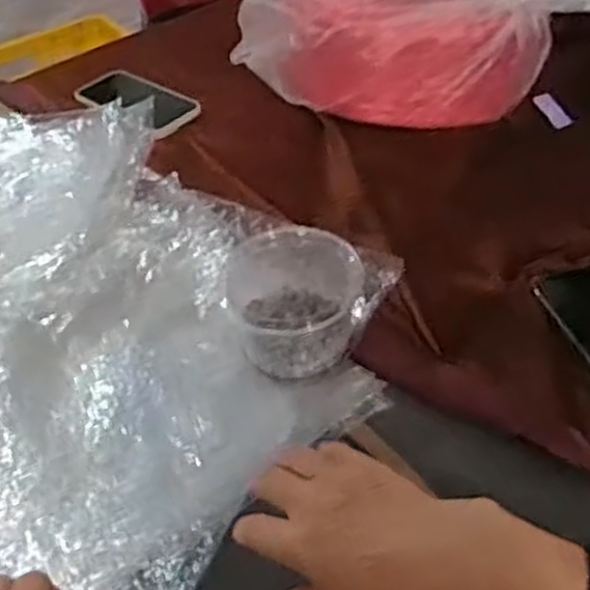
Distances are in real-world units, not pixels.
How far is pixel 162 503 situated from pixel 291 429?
116mm

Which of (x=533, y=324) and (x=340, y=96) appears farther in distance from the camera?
(x=340, y=96)

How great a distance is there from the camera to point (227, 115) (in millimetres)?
977

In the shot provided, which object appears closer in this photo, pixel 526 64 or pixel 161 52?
pixel 526 64

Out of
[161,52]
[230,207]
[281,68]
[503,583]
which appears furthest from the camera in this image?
[161,52]

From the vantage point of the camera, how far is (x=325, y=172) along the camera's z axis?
875mm

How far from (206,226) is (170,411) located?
0.706 feet

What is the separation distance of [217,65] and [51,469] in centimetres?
64.0

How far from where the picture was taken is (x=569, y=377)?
2.132ft

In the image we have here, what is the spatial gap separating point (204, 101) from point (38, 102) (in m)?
0.224

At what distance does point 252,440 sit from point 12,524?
18.9 cm

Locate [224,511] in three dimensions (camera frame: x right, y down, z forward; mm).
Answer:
(-50, 154, 552)

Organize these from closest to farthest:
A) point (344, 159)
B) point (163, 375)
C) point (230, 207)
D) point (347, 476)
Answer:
point (347, 476) → point (163, 375) → point (230, 207) → point (344, 159)

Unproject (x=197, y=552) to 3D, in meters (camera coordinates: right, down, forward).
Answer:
(-0.067, 0.177, 0.531)

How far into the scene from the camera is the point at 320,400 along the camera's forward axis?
2.057ft

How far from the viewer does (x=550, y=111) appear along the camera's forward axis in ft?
3.229

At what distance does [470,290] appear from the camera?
74.0 centimetres

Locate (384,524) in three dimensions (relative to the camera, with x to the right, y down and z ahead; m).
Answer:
(0.044, 0.116, 0.400)

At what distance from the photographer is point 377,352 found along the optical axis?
68.9cm

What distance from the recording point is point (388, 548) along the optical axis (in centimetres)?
38.9

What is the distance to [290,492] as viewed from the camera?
438mm

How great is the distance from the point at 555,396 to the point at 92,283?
403 mm
